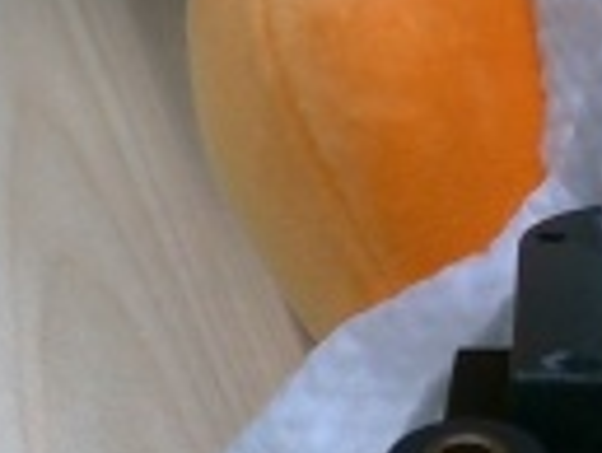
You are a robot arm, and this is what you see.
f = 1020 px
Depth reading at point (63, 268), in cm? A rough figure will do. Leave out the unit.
19
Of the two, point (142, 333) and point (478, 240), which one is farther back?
point (142, 333)
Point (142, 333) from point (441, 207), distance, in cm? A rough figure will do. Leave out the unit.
9
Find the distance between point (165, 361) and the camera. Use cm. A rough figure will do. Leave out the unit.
18
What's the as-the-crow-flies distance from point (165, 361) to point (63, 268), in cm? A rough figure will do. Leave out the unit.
3
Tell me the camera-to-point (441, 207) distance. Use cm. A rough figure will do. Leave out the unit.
11
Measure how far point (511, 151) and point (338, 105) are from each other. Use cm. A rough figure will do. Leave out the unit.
2
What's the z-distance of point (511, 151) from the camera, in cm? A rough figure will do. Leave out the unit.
10
